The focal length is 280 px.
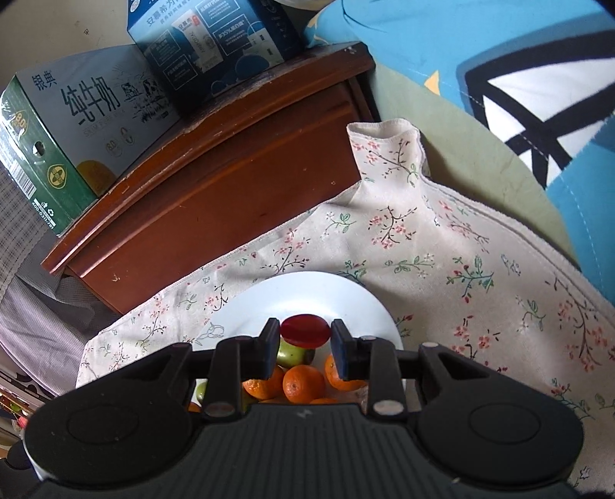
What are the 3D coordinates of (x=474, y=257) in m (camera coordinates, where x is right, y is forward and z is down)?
(0.137, 0.199, -0.001)

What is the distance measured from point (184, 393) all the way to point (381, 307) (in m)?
0.16

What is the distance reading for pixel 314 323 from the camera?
14.2 cm

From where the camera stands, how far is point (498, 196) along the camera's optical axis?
0.13 m

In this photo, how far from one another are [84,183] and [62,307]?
1.304ft

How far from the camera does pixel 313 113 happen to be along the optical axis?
0.26 m

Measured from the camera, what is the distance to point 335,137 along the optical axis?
0.28 meters

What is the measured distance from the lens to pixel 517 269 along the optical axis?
134 mm

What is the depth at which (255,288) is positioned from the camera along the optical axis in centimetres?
28.0

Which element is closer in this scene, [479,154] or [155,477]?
[155,477]

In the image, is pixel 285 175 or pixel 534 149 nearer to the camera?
pixel 534 149

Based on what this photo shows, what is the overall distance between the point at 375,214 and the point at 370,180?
3.8 cm

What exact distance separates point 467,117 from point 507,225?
0.205 feet

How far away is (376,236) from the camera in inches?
10.87

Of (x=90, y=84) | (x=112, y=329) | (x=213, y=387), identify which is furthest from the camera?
(x=112, y=329)

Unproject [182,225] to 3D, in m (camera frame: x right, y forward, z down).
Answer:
(-0.140, 0.311, -0.038)

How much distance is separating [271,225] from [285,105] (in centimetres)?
14.5

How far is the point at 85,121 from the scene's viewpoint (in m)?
0.24

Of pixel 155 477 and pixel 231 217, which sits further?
pixel 231 217

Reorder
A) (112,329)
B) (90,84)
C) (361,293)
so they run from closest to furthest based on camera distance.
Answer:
(361,293) → (90,84) → (112,329)

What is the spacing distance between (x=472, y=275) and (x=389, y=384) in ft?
0.56

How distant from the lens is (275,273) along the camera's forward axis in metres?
0.30

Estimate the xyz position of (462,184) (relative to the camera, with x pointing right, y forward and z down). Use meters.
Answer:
(0.112, 0.175, -0.052)
